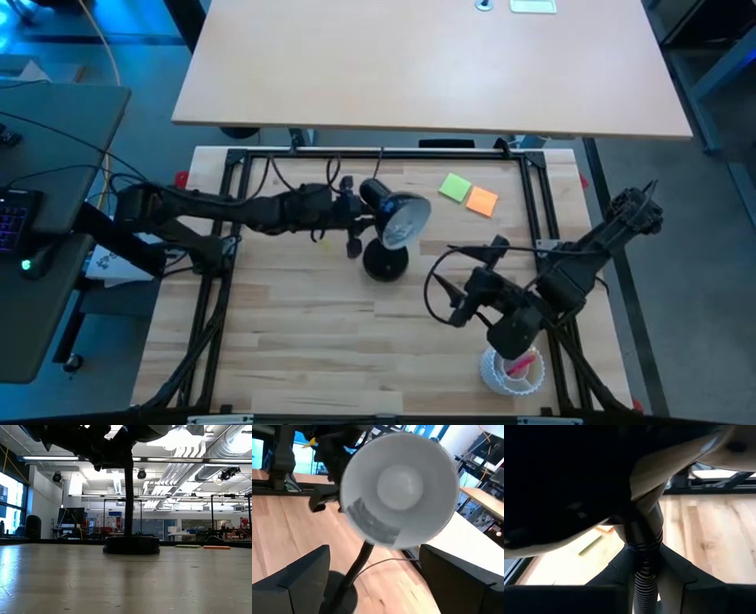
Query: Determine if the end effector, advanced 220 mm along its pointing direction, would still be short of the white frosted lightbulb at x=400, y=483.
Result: No.
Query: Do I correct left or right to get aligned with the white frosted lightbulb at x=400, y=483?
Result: Right.
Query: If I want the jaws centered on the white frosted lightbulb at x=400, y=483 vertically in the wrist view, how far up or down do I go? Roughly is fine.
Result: Up by 24 mm.
